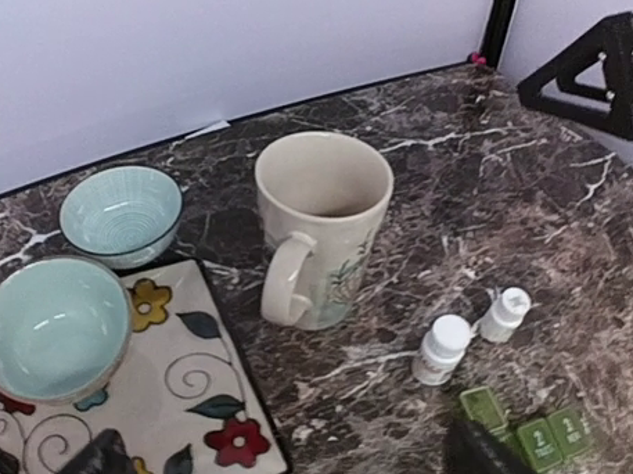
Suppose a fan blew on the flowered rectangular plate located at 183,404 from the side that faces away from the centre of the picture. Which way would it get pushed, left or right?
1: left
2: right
2
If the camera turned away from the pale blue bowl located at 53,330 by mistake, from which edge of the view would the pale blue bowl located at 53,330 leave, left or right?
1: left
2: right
1
